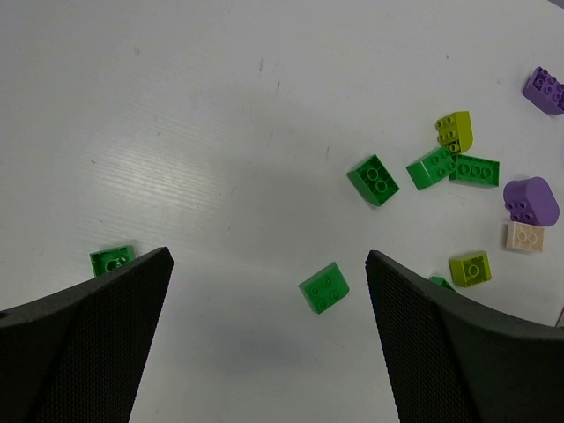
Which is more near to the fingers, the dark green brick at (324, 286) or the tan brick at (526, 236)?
dark green brick
